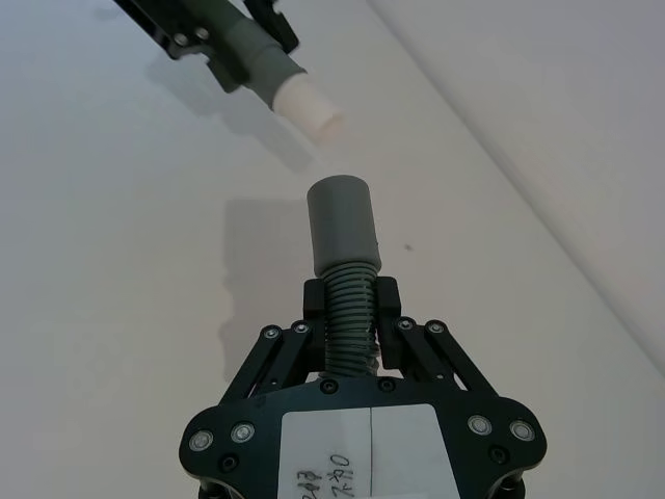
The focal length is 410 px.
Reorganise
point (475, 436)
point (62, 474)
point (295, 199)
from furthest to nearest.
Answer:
point (295, 199), point (62, 474), point (475, 436)

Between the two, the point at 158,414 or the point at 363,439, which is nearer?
the point at 363,439

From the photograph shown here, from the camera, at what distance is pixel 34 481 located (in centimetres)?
23.7

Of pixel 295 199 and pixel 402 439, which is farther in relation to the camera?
pixel 295 199

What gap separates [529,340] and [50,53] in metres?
0.503

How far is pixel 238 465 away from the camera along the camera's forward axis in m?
0.099

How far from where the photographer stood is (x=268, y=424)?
108 mm

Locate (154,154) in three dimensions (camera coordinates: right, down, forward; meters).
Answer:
(-0.147, -0.080, 0.340)

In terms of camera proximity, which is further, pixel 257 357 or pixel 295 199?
pixel 295 199

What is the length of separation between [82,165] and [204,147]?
0.096 metres

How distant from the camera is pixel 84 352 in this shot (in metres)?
0.270

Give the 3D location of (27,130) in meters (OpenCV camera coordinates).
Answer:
(-0.245, -0.097, 0.329)

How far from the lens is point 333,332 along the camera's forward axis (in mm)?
164

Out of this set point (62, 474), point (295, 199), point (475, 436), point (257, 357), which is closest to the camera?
point (475, 436)

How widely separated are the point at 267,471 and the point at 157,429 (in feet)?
0.635

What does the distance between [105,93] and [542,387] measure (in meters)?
0.461

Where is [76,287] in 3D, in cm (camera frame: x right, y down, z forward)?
(-17.9, 2.6, 28.6)

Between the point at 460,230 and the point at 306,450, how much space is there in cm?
34.3

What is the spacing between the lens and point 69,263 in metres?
0.292

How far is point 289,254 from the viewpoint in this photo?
0.323m

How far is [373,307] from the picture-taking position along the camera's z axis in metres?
0.166

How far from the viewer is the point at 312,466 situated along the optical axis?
0.325ft

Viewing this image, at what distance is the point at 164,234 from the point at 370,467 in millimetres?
263
